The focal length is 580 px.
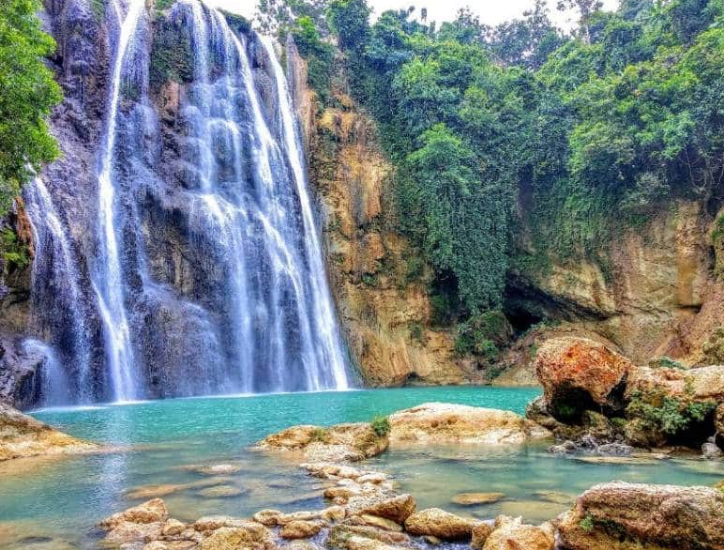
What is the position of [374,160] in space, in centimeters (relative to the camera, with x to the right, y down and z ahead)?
(78, -704, 3548)

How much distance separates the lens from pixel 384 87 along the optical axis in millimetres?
38631

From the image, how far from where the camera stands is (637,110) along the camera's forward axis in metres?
27.9

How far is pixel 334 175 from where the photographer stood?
33.8 meters

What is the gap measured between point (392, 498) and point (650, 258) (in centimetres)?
2780

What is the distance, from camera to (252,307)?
88.6 ft

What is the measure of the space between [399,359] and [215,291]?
11.1 m

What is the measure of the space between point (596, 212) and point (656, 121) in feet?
19.2

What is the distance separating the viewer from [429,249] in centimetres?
3366

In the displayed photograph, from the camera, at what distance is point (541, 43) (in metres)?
50.6

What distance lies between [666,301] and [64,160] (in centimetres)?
2930

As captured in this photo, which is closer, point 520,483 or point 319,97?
point 520,483

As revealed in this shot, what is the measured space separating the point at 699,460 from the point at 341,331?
22308 mm

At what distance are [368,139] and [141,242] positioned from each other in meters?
16.5

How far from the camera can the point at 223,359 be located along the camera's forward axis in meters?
25.7

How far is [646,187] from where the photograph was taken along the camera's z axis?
28.6 m

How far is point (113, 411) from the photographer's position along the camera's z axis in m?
17.8

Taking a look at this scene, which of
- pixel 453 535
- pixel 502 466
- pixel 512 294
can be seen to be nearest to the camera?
pixel 453 535

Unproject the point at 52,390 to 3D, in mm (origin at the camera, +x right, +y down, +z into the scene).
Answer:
(-10696, 3995, 19855)

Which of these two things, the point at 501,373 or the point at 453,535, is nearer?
the point at 453,535

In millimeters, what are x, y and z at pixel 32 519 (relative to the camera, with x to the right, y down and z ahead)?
(-3618, 2681, 6325)

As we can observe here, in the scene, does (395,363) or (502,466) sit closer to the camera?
(502,466)

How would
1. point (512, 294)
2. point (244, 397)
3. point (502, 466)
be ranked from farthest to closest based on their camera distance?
point (512, 294) > point (244, 397) > point (502, 466)
